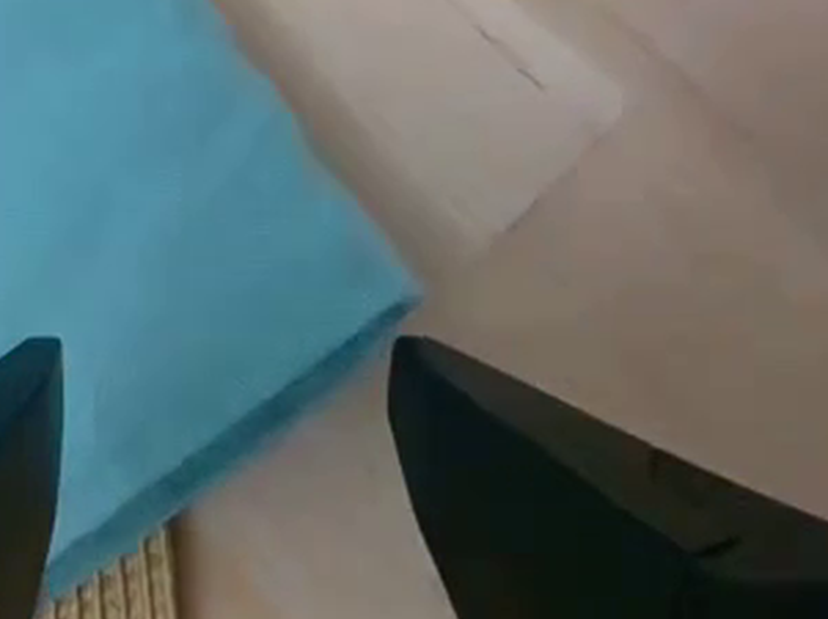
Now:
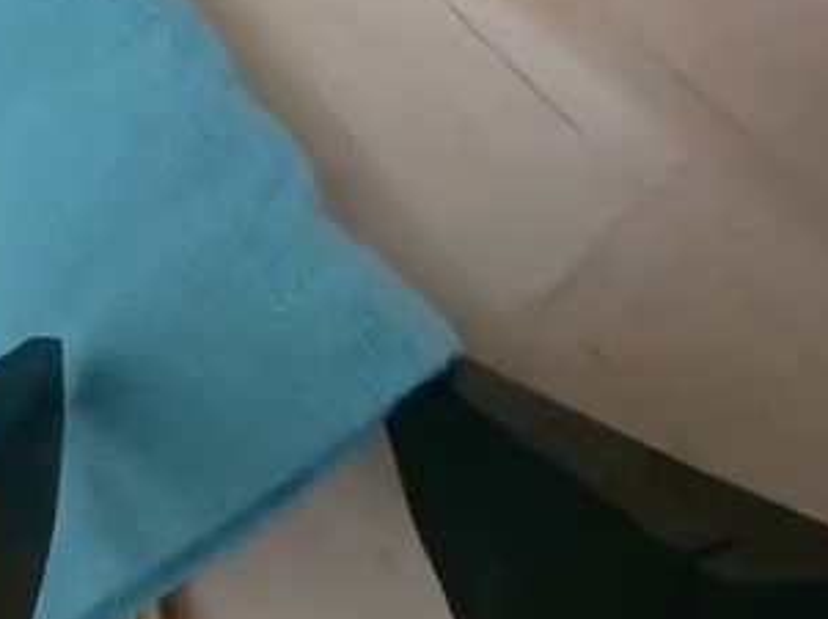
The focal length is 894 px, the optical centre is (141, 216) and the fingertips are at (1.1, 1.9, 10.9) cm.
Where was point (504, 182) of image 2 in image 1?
[471, 133]
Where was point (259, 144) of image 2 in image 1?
[253, 103]
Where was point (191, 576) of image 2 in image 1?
[194, 499]
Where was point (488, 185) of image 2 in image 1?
[456, 136]
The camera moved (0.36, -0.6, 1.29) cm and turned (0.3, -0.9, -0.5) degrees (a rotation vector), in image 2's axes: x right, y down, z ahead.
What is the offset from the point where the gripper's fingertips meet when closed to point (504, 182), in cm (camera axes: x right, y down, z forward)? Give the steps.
Match in image 1: (471, 133)
Lens distortion: small
Corrected for the turn = (471, 133) rotated by (-0.3, 0.9, 0.5) degrees = (488, 140)
Shift in y = 140 - 182 = -42 px
Pixels from centre = 140 - 216 = -76 px
Depth = (focal length × move down - pixels from centre × move ahead) / shift = (894 × (-0.6) - (-76) × 1.29) / (-42) = (-536.4 - (-98.04)) / (-42) = -438.36 / (-42) = 10.4 cm
Right of the camera = (x - centre x) × depth / focal length = (504 - 141) × 10.4 / 894 = 4.2 cm
Down from the camera = (y - centre y) × depth / focal length = (182 - 216) × 10.4 / 894 = -0.4 cm
From the fingertips = (right, down, depth) - fingertips = (4.2, -0.4, 10.4) - (1.1, 1.9, 10.9) = (3.1, -2.3, -0.5) cm
If I closed now, would that point be between the fingertips? no
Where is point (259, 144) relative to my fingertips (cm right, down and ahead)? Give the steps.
Match in image 1: (253, 103)
Lens distortion: small
Corrected for the turn = (253, 103) rotated by (-0.3, 0.9, 0.5) degrees = (268, 109)
Shift in y = 109 - 144 = -35 px
Pixels from centre = 109 - 216 = -107 px
Depth = (focal length × move down - pixels from centre × move ahead) / shift = (894 × (-0.6) - (-107) × 1.29) / (-35) = (-536.4 - (-138.03)) / (-35) = -398.37 / (-35) = 11.4 cm
Right of the camera = (x - centre x) × depth / focal length = (259 - 141) × 11.4 / 894 = 1.5 cm
Down from the camera = (y - centre y) × depth / focal length = (144 - 216) × 11.4 / 894 = -0.9 cm
From the fingertips = (right, down, depth) - fingertips = (1.5, -0.9, 11.4) - (1.1, 1.9, 10.9) = (0.4, -2.8, 0.5) cm
If I closed now, would that point be between the fingertips? no
